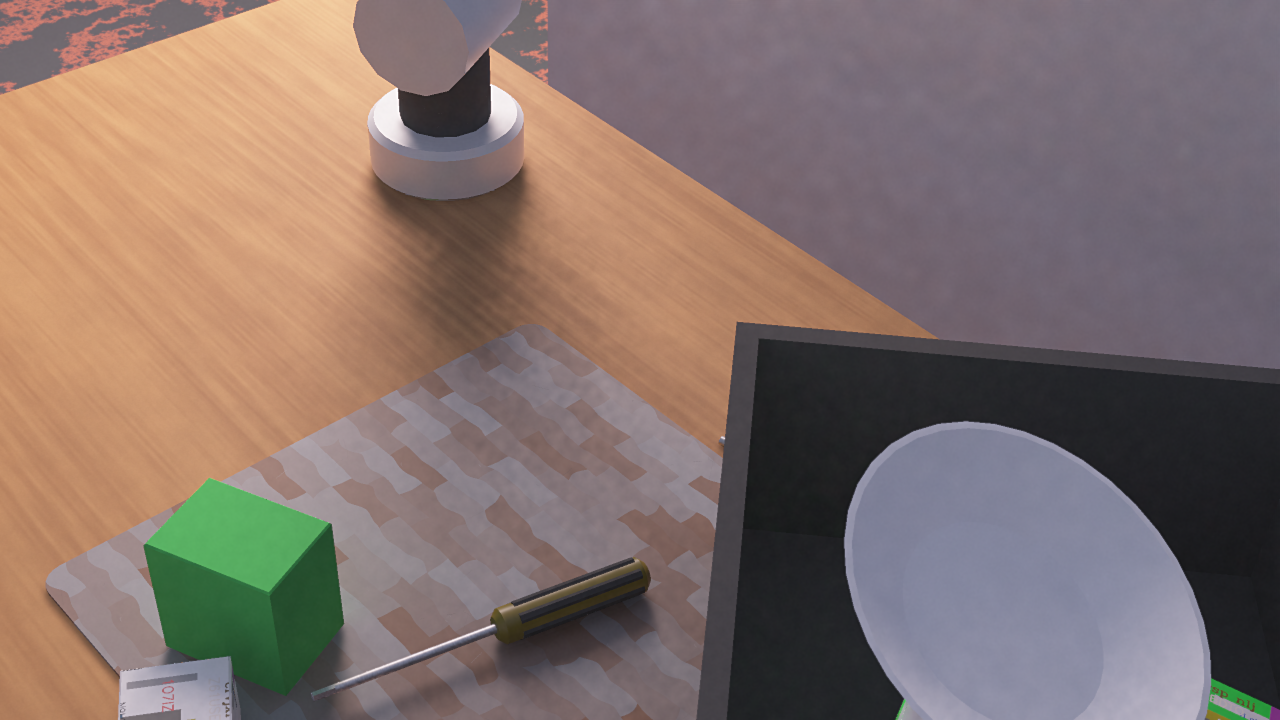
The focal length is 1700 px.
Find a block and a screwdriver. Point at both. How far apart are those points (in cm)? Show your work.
Block: pixel (246, 584), depth ≈ 69.5 cm
Screwdriver: pixel (531, 614), depth ≈ 75.1 cm
Offset in the image plane ≈ 11.5 cm
Depth offset = 75.1 - 69.5 = 5.6 cm
Distance = sqrt(offset in the image plane^2 + depth offset^2) = sqrt(11.5^2 + 5.6^2) = 12.8 cm
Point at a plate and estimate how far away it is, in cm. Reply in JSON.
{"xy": [1019, 585], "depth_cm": 65.0}
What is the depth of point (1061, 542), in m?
0.666
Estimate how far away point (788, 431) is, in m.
0.772
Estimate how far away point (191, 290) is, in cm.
95.3
